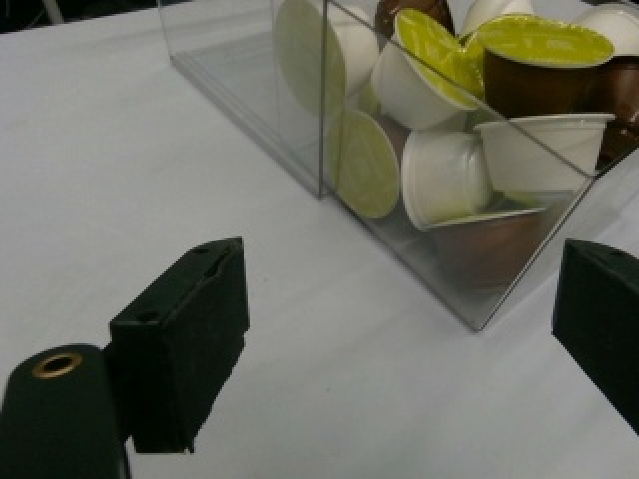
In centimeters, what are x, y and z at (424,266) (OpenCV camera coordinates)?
(6.9, 1.8, 28.0)

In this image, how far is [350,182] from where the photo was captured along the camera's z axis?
30.1 cm

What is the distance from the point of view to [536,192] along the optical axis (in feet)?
0.65

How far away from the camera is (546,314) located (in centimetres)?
27.7

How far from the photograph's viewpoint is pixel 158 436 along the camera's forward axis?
0.243 ft

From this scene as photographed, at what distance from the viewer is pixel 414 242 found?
279 mm

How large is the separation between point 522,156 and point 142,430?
189 mm

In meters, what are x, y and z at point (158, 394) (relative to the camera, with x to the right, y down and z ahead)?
(-0.025, 0.025, 0.072)

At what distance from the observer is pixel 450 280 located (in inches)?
10.48

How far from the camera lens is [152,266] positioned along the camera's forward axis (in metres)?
0.28

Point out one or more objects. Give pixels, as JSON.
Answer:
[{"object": "capsules", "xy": [456, 128]}]

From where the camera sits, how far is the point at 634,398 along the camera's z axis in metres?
0.07
